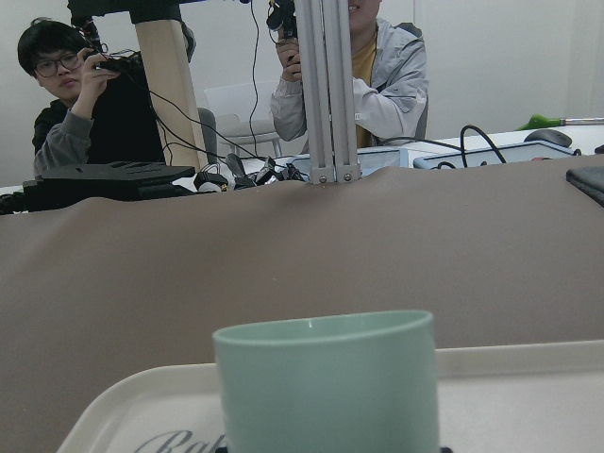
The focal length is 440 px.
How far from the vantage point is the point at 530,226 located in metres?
0.403

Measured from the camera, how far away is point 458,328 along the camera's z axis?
0.274 metres

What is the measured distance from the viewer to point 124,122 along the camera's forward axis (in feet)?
4.500

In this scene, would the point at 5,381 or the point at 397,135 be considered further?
the point at 397,135

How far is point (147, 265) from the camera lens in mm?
418

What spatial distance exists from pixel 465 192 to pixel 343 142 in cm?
16.4

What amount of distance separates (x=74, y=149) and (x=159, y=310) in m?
1.188

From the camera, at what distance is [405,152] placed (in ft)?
3.364

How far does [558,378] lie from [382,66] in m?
1.391

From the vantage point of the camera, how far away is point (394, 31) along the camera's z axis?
146.5 cm

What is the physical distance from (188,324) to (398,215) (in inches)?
9.87

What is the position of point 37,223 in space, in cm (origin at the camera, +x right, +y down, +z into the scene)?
(-35.6, -0.8, 58.7)

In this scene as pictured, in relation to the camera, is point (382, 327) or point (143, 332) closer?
point (382, 327)

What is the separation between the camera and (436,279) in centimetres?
33.3

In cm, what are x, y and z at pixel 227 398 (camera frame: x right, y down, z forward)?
(-2.6, 5.9, 15.3)

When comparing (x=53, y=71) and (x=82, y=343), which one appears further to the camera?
(x=53, y=71)

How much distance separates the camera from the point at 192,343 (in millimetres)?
291

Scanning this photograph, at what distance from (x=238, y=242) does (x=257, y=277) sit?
0.089m

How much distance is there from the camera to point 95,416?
0.223m

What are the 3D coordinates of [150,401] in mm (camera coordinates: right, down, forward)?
(-82, 94, 238)

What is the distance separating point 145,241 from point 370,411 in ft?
1.257

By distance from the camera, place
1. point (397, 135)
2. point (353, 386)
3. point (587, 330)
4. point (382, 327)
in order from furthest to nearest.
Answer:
point (397, 135), point (587, 330), point (382, 327), point (353, 386)

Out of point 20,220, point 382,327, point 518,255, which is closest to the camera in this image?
point 382,327
